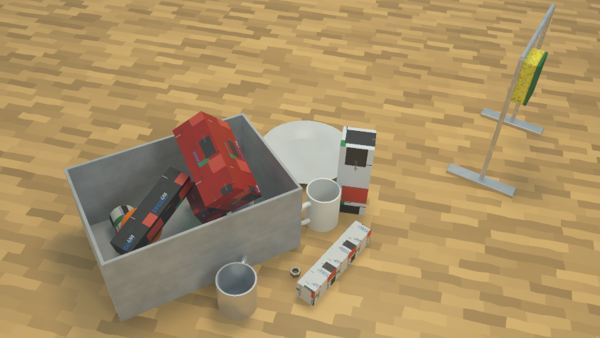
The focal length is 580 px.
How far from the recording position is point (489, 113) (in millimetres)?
1544

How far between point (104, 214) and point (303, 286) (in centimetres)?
46.2

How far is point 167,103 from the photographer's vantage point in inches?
61.12

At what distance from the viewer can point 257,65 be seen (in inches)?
66.72

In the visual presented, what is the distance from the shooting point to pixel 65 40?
1.760m

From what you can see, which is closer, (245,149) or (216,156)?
(216,156)

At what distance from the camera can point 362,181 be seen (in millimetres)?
1212

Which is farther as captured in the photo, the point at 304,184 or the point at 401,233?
the point at 304,184

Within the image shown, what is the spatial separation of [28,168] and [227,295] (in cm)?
64.2

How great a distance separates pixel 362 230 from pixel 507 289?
30.5 cm

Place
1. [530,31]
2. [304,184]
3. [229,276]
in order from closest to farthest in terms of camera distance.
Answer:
[229,276] → [304,184] → [530,31]

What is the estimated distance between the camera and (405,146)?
1456 mm

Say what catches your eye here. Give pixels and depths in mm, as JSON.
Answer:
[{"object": "sponge", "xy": [529, 76], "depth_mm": 1170}, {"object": "box", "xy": [153, 212], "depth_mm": 1046}, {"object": "mug", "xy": [320, 210], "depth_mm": 1199}]

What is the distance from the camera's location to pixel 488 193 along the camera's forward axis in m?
1.344

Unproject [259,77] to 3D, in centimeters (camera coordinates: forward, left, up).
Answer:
(165.1, 11.4, 25.7)

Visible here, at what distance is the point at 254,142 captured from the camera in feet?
4.065

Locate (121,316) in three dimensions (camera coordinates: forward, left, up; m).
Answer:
(1.063, 0.325, -0.269)

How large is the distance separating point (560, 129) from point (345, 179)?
67.4 cm
